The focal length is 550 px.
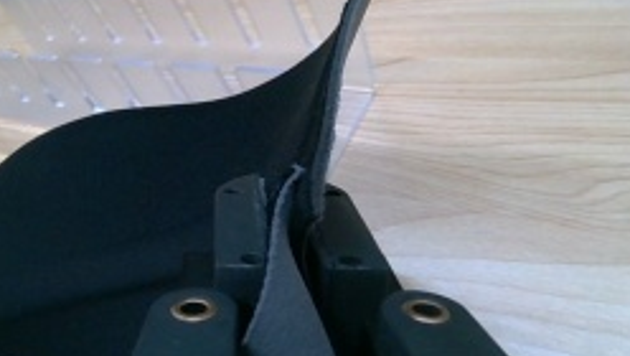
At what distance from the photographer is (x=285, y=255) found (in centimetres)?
9.1

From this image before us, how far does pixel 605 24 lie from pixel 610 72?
37 millimetres

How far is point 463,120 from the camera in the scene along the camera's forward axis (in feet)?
0.91

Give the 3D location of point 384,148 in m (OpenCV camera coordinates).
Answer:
(0.033, -0.014, 0.278)

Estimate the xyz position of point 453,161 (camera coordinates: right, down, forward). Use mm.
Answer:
(61, -7, 262)

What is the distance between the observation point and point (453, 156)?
265 millimetres

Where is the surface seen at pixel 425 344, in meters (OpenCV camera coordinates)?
(0.014, 0.022, 0.074)

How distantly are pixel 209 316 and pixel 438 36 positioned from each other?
0.28m

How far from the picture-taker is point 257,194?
12.5cm

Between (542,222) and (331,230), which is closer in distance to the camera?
(331,230)

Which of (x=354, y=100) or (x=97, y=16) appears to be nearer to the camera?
(x=354, y=100)

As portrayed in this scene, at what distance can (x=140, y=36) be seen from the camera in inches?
14.02

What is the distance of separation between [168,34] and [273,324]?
0.30 m

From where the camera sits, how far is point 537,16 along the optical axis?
31.5cm

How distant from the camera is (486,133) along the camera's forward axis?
0.27 meters

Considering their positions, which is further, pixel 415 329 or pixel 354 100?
pixel 354 100

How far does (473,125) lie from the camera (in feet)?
0.90

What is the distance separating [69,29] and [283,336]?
1.241 feet

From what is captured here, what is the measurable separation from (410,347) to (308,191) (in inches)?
1.94

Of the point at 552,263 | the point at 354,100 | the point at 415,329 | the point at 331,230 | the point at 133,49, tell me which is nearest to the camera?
the point at 415,329

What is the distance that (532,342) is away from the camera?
0.666 feet

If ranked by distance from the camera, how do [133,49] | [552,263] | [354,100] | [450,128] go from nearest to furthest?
[552,263] → [450,128] → [354,100] → [133,49]

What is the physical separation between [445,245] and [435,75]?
0.351 ft
